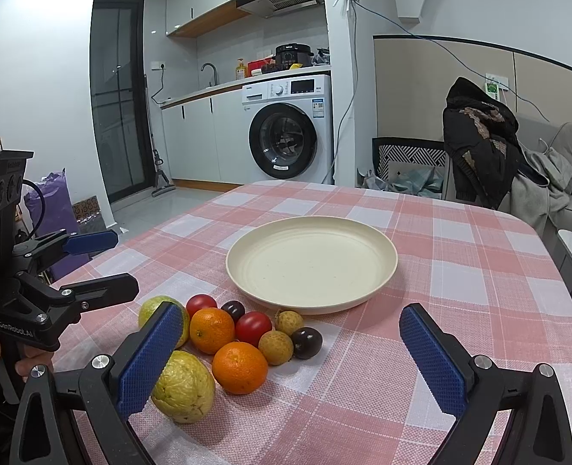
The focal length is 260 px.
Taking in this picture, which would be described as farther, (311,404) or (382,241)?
(382,241)

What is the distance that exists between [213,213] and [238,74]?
2062 millimetres

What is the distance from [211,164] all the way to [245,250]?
194.3 centimetres

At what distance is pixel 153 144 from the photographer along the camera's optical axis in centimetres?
223.4

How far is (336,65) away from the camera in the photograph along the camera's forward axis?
1208 millimetres

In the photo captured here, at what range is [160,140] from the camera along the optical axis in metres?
2.28

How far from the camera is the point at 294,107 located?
138.3 cm

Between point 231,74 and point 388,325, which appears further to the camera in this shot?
point 231,74

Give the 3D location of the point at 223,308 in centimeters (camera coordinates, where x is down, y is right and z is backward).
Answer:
(6.9, -5.6, -22.6)

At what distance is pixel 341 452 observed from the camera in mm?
119

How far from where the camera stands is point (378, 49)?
4.783 feet

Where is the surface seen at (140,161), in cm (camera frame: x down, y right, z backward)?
(-68.9, -141.7, -220.9)

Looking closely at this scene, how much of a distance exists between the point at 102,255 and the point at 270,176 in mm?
1337

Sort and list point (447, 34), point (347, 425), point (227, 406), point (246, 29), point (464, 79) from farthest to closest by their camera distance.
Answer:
point (246, 29) → point (447, 34) → point (464, 79) → point (227, 406) → point (347, 425)

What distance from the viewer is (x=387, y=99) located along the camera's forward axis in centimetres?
160.8

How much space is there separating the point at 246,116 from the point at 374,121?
88.0cm

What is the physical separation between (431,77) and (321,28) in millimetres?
935

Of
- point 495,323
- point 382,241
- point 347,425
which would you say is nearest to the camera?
point 347,425

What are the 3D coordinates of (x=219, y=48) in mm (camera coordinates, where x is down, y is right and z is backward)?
(-1857, -682, -2115)

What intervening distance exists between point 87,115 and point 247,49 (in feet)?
5.05

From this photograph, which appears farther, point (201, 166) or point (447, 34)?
point (201, 166)

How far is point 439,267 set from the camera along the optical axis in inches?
11.29

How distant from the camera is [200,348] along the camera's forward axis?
0.19m
